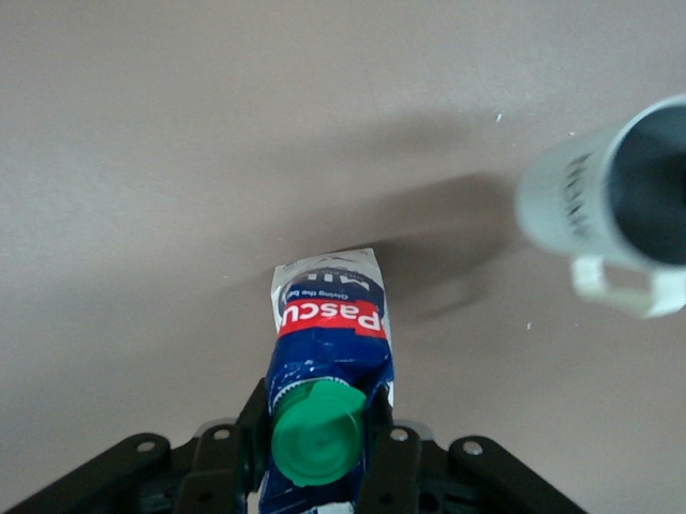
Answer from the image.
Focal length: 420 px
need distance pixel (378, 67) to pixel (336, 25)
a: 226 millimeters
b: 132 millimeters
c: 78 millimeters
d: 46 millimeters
d: 46 millimeters
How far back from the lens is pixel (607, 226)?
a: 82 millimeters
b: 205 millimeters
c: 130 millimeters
b: 205 millimeters
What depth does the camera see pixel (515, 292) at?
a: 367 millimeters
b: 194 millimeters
a: 367 millimeters
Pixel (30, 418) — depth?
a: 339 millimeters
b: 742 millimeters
a: 339 millimeters
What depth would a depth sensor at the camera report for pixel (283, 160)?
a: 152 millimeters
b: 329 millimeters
b: 329 millimeters
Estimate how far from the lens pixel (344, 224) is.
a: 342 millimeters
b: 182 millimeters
a: 342 millimeters
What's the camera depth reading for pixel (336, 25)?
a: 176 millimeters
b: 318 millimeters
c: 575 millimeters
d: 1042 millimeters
b: 318 millimeters
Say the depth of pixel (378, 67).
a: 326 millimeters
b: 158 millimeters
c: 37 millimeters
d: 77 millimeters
a: 326 millimeters
